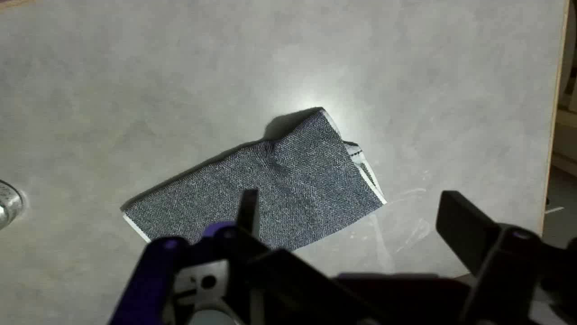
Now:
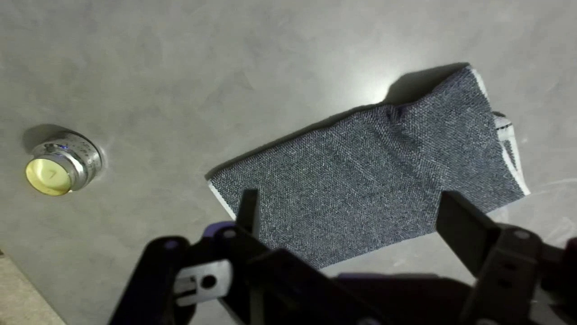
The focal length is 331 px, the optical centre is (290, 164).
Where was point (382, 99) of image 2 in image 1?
[261, 137]
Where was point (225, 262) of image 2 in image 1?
on the gripper
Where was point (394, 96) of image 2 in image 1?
[270, 134]
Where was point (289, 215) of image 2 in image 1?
[197, 235]
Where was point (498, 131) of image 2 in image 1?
[352, 156]
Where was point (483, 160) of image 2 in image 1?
[346, 179]
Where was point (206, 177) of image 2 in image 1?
[121, 209]
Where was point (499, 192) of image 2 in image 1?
[363, 203]
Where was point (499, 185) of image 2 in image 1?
[363, 198]
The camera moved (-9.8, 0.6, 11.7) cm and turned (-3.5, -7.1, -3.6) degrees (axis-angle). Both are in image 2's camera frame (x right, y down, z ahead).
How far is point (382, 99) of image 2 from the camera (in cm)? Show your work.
In image 1: (261, 137)
Lens distortion: small
Without the rotation = (261, 137) rotated by (3.5, 7.1, 3.6) degrees = (304, 116)
Parallax in x = 304 - 382 = -78 px
Pixels from centre = 304 - 290 = 14 px
Depth = (focal length × move right - pixels from centre × move ahead) / parallax = (331 × (-9.8) - 14 × 11.7) / (-78) = (-3243.8 - 163.8) / (-78) = -3407.6 / (-78) = 43.7 cm
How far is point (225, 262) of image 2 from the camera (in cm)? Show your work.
In image 1: it moves with the camera, so can't triangulate
Depth by eye ≈ 10.9 cm
